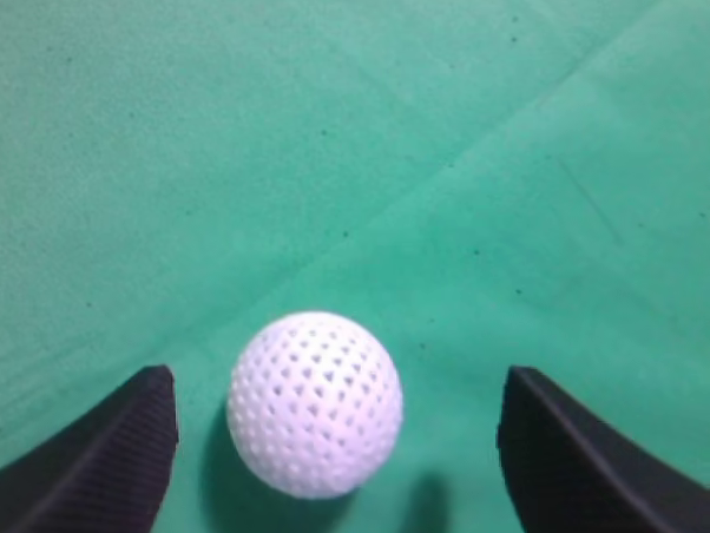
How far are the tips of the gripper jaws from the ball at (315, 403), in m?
0.006 meters
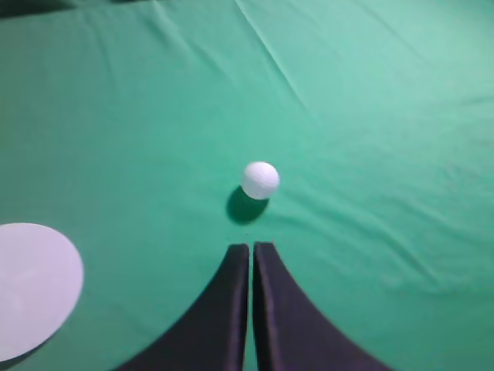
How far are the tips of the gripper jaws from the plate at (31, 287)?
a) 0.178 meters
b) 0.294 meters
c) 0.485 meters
b)
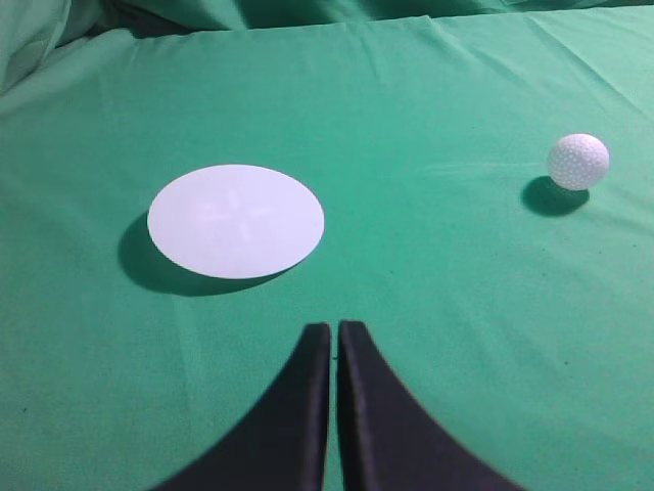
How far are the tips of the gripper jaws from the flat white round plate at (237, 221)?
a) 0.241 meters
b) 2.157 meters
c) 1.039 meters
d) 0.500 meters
a)
